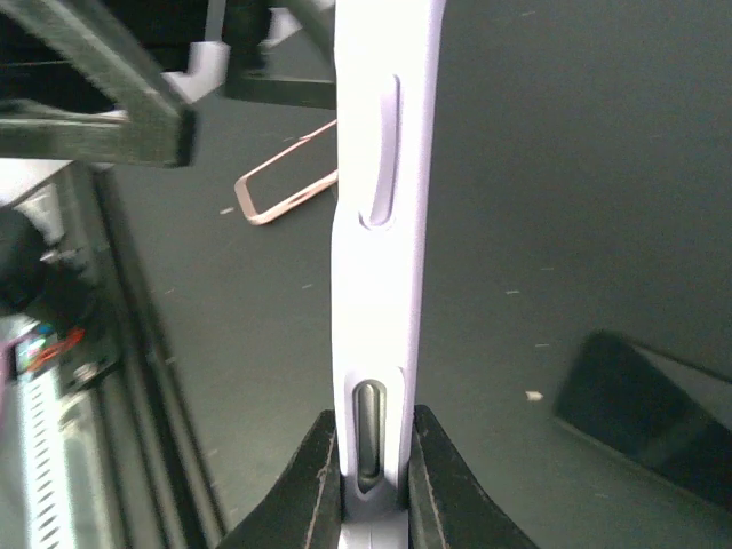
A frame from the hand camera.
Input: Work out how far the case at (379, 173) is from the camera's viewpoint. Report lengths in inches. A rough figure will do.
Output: 2 in
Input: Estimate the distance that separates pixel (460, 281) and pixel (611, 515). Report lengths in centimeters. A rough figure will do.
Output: 18 cm
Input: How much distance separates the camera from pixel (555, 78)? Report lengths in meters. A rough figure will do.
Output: 0.44 m
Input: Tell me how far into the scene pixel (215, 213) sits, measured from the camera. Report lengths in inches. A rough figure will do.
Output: 20 in
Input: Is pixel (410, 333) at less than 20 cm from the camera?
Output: Yes
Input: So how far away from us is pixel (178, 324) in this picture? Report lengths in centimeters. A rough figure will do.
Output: 44 cm
